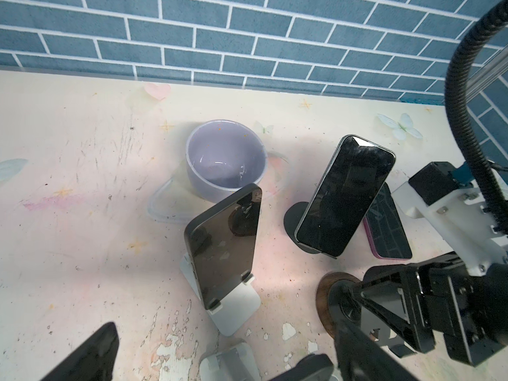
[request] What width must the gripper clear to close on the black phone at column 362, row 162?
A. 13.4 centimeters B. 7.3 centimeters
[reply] B
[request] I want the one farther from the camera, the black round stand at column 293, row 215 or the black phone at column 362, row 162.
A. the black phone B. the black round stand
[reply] B
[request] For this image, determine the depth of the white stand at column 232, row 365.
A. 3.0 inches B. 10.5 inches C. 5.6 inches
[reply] B
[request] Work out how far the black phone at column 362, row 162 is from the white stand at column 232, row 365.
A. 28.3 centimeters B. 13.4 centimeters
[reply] A
